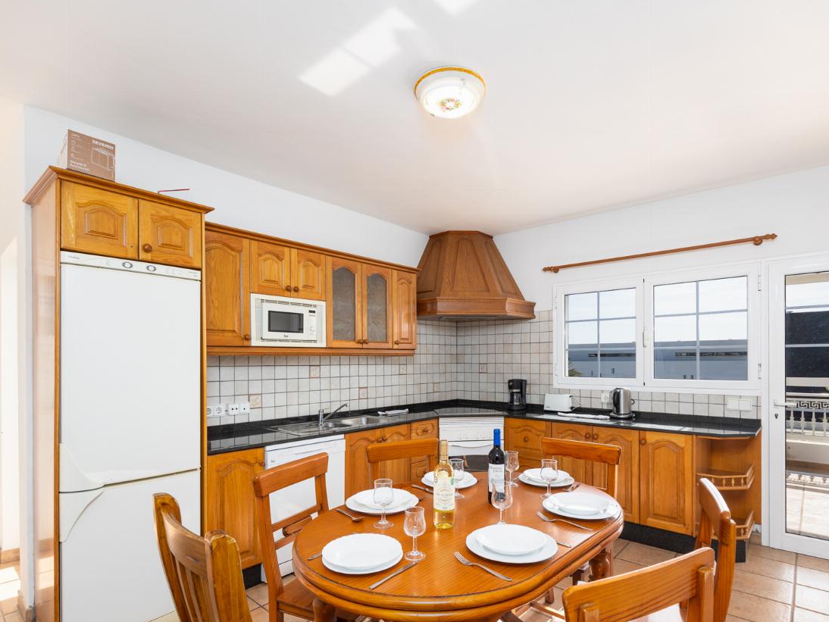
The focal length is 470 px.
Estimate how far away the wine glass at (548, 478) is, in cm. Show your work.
Edge pixels: (550, 458), (548, 496)
Real size ≈ 17.3 cm
Apparent size = √((550 - 548)² + (496 - 458)²) = 38 px
Distance from the camera = focal length × real size / apparent size = 470 × 17.3 / 38 = 214.0 cm
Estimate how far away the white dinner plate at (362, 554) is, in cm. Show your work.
Edge pixels: (321, 554), (403, 554)
Real size ≈ 24.7 cm
Apparent size = 403 - 321 = 82 px
Distance from the camera = focal length × real size / apparent size = 470 × 24.7 / 82 = 141.6 cm
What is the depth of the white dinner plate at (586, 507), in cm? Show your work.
Edge pixels: (542, 506), (620, 508)
Real size ≈ 29.7 cm
Apparent size = √((620 - 542)² + (508 - 506)²) = 78 px
Distance from the camera = focal length × real size / apparent size = 470 × 29.7 / 78 = 179.0 cm
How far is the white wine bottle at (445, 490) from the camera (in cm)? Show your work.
Edge pixels: (444, 439), (444, 529)
Real size ≈ 31.4 cm
Apparent size = 529 - 439 = 90 px
Distance from the camera = focal length × real size / apparent size = 470 × 31.4 / 90 = 164.0 cm
